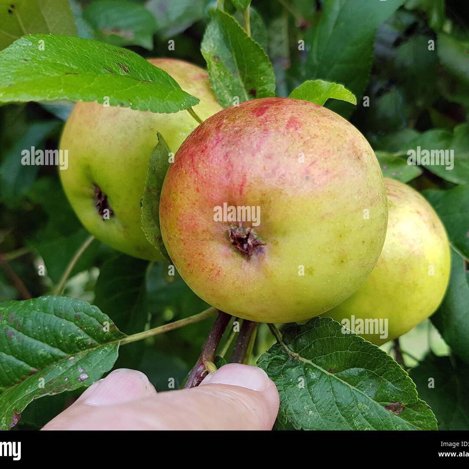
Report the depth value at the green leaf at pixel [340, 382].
25 centimeters.
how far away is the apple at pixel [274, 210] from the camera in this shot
22 centimeters.
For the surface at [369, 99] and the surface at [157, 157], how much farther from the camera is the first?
10 centimeters.
